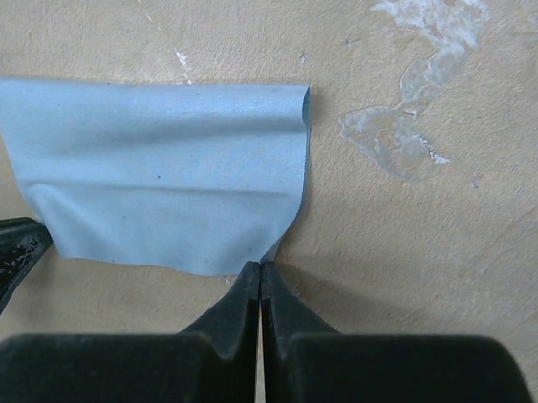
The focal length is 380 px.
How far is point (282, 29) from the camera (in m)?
0.127
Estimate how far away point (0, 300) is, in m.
0.159
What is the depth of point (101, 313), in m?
0.187
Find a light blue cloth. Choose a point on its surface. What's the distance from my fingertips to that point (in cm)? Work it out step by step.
Where the fingertips would meet: at (260, 269), depth ≈ 15.0 cm
Light blue cloth: at (177, 177), depth ≈ 15.1 cm
Forward = object depth - fingertip depth = 15.1 - 15.0 = 0.1 cm
Right of the fingertips ≈ -3.4 cm
Down from the fingertips ≈ -3.7 cm
Total distance = √(forward² + right² + down²) = √(0.1² + (-3.4)² + (-3.7)²) = 5.0 cm
